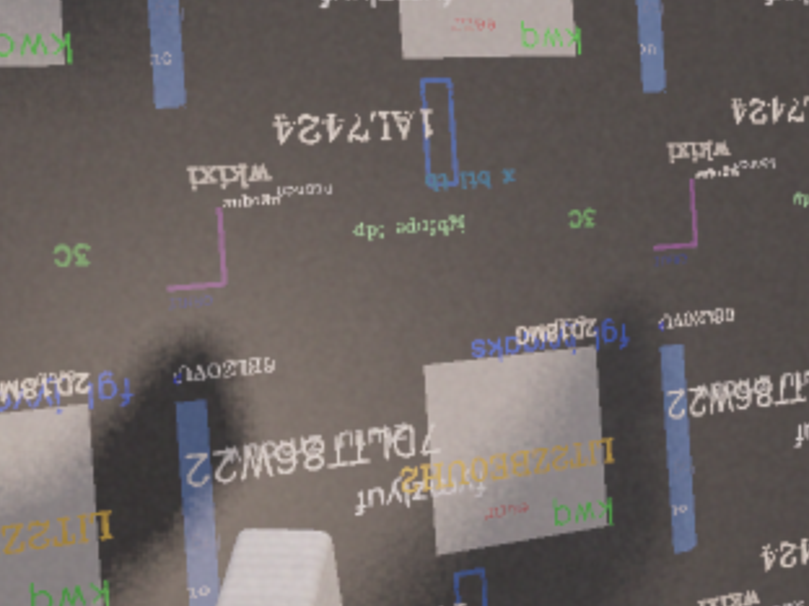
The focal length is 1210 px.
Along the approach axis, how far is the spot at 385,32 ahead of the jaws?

93 mm

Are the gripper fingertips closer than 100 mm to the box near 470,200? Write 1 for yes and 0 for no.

1

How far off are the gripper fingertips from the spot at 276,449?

79 mm

